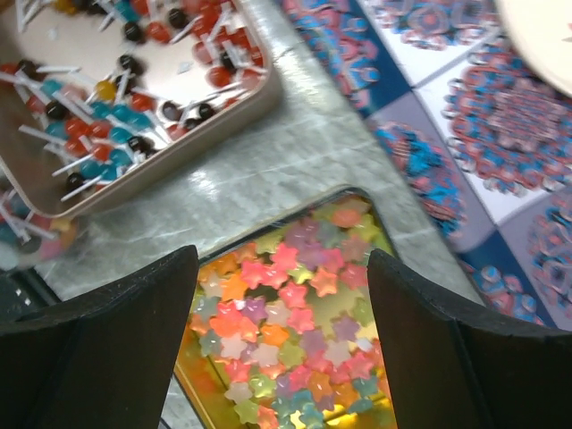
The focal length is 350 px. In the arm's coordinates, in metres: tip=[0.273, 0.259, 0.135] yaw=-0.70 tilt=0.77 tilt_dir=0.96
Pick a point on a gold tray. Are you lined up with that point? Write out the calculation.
Gold tray: at (201, 374)
Spot straight below the gripper: (300, 221)
Error right in the picture ≈ -0.075 m
Error up in the picture ≈ -0.117 m
Picture right, in the arm's axes = (cos(yaw), sin(yaw)) = (cos(-0.70), sin(-0.70)) = (0.765, -0.644)
Picture up, in the arm's axes = (-sin(yaw), cos(yaw)) = (0.644, 0.765)
Move = error right × picture right + error up × picture up = -0.075 × (0.765, -0.644) + (-0.117) × (0.644, 0.765) = (-0.133, -0.041) m
Target = tip + move = (0.273, 0.259) + (-0.133, -0.041) = (0.140, 0.218) m
Length of the move = √((-0.133)² + (-0.041)²) = 0.139 m
Lined up (within 0.02 m)? 0.139 ≥ 0.02, so no
